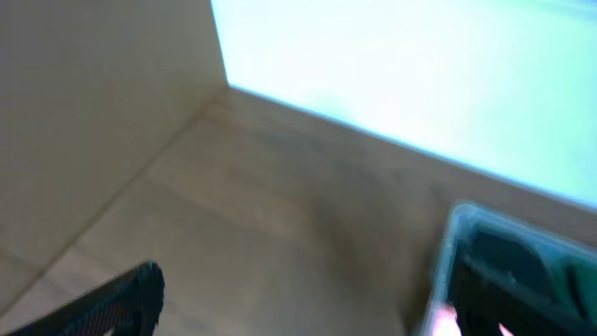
Q: which one is more distant pixel <534, 259> or pixel <544, 139>
A: pixel <544, 139>
Q: Find the depth of pixel <272, 286>.
A: 0.544 meters
Q: Pixel <375, 20> — depth?
A: 0.562 meters
Q: How much distance separates the camera from pixel <340, 298>?
A: 0.532 meters
Q: For the log: distance between pixel <340, 298> and pixel <534, 259>?
A: 0.307 meters
